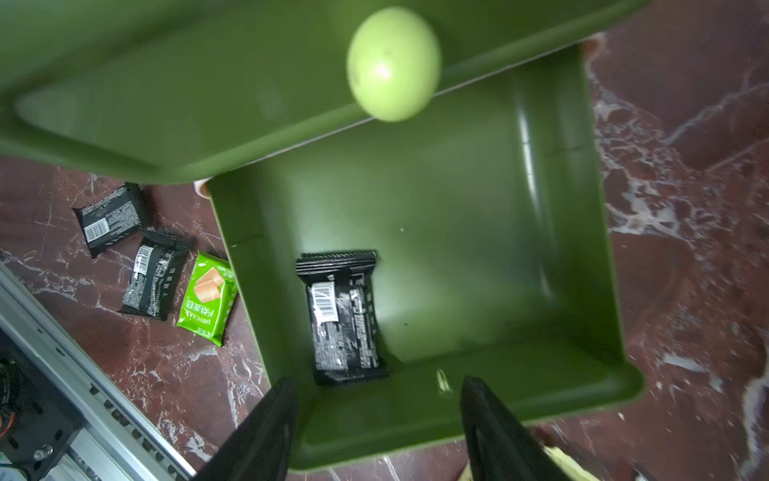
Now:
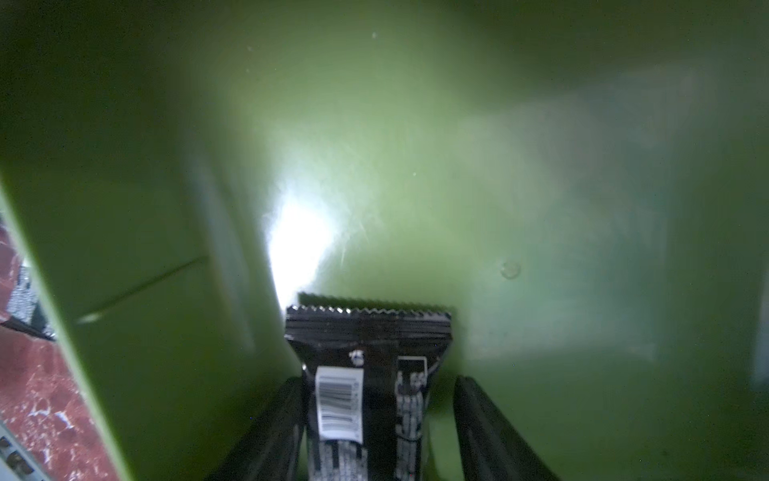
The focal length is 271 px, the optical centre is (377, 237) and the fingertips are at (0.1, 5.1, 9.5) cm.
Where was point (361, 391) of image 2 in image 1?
[333, 292]
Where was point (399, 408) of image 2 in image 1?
[352, 297]
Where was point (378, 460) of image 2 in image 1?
[347, 329]
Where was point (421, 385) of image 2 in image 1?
[361, 284]
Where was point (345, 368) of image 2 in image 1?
[325, 282]
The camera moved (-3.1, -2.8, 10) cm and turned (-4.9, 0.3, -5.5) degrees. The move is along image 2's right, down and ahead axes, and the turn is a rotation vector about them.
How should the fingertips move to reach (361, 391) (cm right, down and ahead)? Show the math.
In image 1: (333, 292)
Lens distortion: small
Without the rotation = (333, 292) rotated by (4.9, -0.3, 5.5) degrees = (328, 264)
Parallax in y = 264 - 391 = -127 px
Pixels from centre = 264 - 237 = 27 px
Depth = (focal length · move down - pixels from centre · move ahead) / parallax = (271 · (-2.8) - 27 · 10) / (-127) = (-758.8 - 270) / (-127) = -1028.8 / (-127) = 8.1 cm
Right of the camera ≈ -0.5 cm
Down from the camera ≈ 4.3 cm
From the fingertips = (right, down, depth) - fingertips = (-0.5, 4.3, 8.1) - (0.1, 5.1, 9.5) = (-0.6, -0.8, -1.4) cm
Between the fingers? maybe
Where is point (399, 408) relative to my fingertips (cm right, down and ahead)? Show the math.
In image 1: (352, 297)
Lens distortion: small
Without the rotation = (352, 297) rotated by (4.9, -0.3, 5.5) degrees = (346, 270)
Parallax in y = 270 - 408 = -138 px
Pixels from centre = 270 - 237 = 33 px
Depth = (focal length · move down - pixels from centre · move ahead) / parallax = (271 · (-2.8) - 33 · 10) / (-138) = (-758.8 - 330) / (-138) = -1088.8 / (-138) = 7.9 cm
Right of the camera ≈ 0.6 cm
Down from the camera ≈ 4.7 cm
From the fingertips = (right, down, depth) - fingertips = (0.6, 4.7, 7.9) - (0.1, 5.1, 9.5) = (0.5, -0.4, -1.6) cm
Between the fingers? maybe
